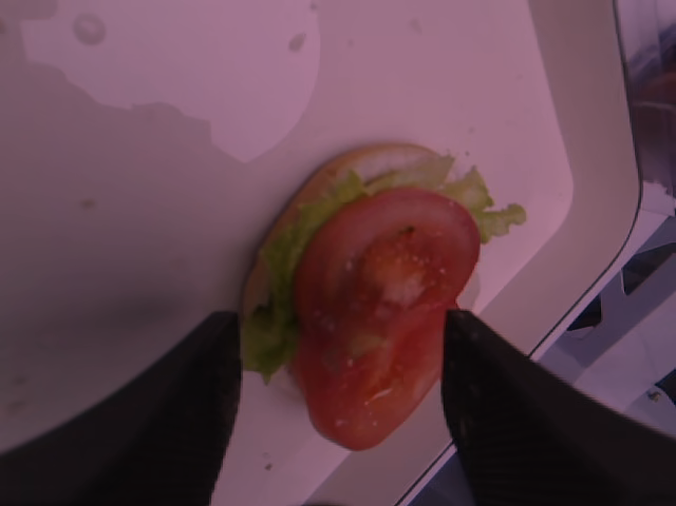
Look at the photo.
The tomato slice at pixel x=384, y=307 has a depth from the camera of 0.147 m.
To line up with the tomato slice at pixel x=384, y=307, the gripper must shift right.
